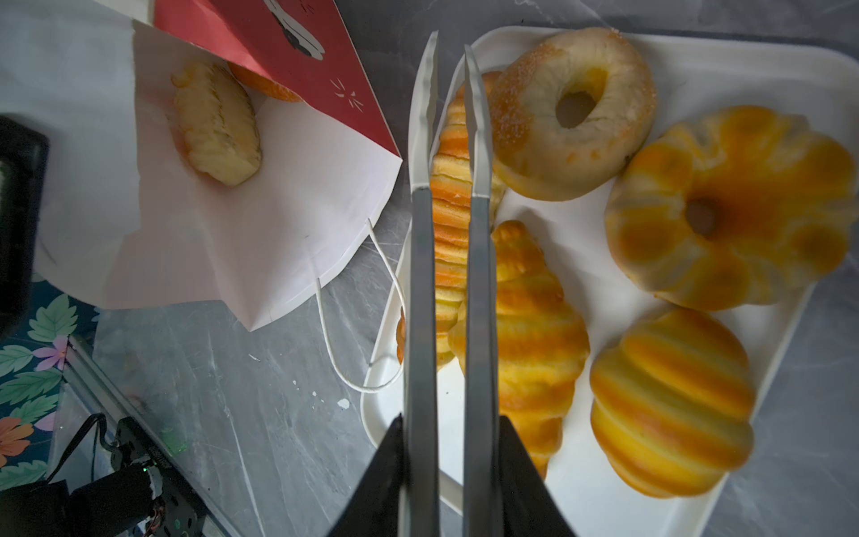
### To swap the ridged loaf at <448, 222> and the pumpkin bun at <743, 186>, which way should someone at the camera slide the pumpkin bun at <743, 186>, left or right?
left

### Suppose one were moved onto the camera's line of sight to the other, both keeping their distances. Which of the ridged loaf at <448, 222> or the pumpkin bun at <743, 186> would be blocked?
the ridged loaf

### With x set to the ridged loaf at <448, 222>'s center column, would img[:, :x] contain the pumpkin bun at <743, 186>'s center?
no

### If a torch held at the camera lights two identical objects, which ends up lit more strongly, the pumpkin bun at <743, 186> or the ridged loaf at <448, 222>?
the pumpkin bun

